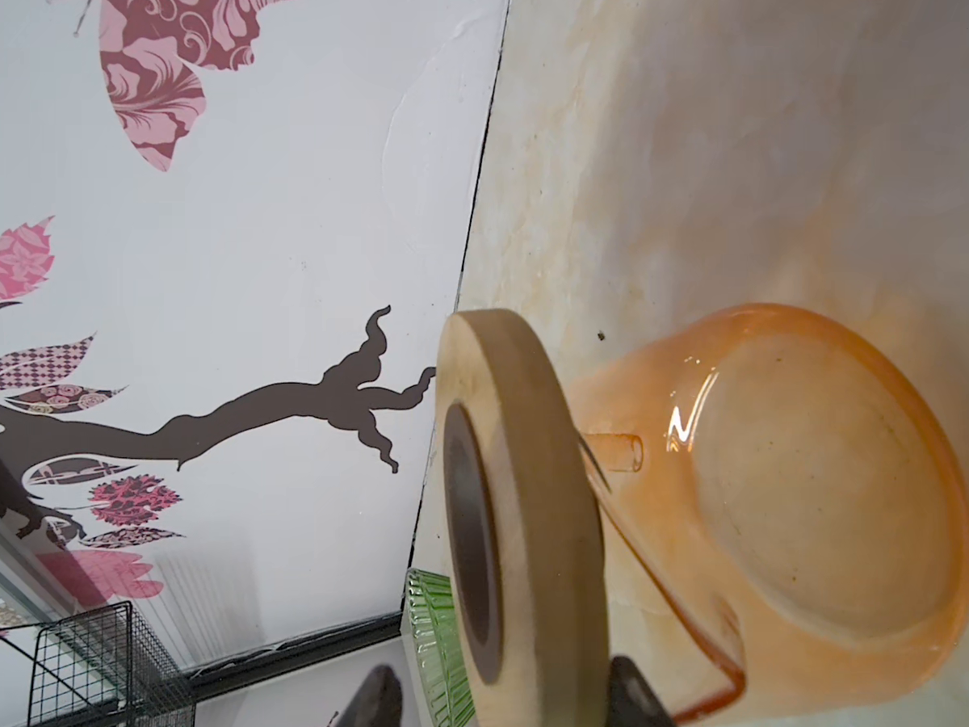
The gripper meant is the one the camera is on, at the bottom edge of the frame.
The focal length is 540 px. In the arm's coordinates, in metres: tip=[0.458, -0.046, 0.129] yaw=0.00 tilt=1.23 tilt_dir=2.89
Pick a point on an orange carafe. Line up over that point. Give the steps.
Orange carafe: pixel (820, 506)
Spot straight below the gripper: (923, 557)
Offset right in the picture ≈ -0.028 m
Offset up in the picture ≈ 0.000 m
Picture right, in the arm's axes = (cos(yaw), sin(yaw)) = (cos(0.00), sin(0.00)) = (1.000, 0.000)
Picture up, in the arm's axes = (-sin(yaw), cos(yaw)) = (0.000, 1.000)
Move = offset right · picture right + offset up · picture up = -0.028 · (1.000, 0.000) + 0.000 · (0.000, 1.000) = (-0.028, 0.000) m
Target = tip + move = (0.458, -0.046) + (-0.028, 0.000) = (0.430, -0.046) m
Length of the move = √((-0.028)² + 0.000²) = 0.028 m
Lined up already (within 0.02 m)? 0.028 ≥ 0.02, so no
